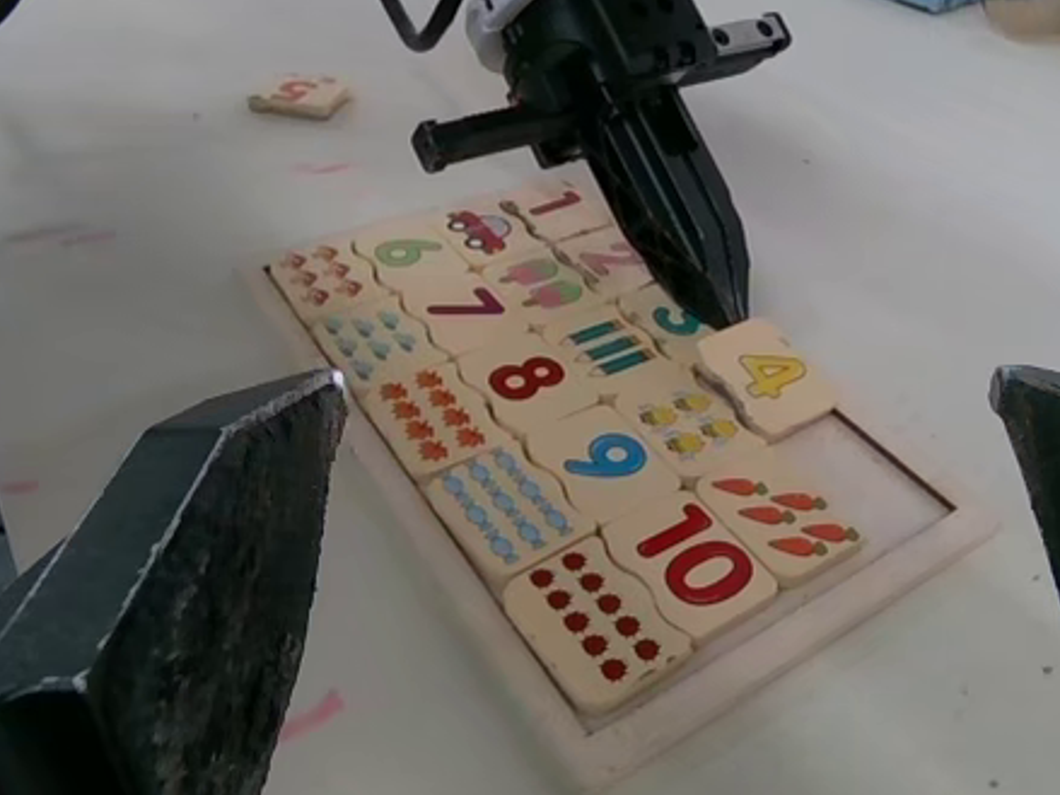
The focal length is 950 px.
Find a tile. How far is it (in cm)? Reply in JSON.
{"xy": [587, 617], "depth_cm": 20.6}
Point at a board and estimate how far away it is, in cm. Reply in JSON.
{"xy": [742, 537], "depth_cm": 22.5}
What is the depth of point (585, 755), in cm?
18.5
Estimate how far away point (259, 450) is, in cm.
8.1
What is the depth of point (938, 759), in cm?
18.8
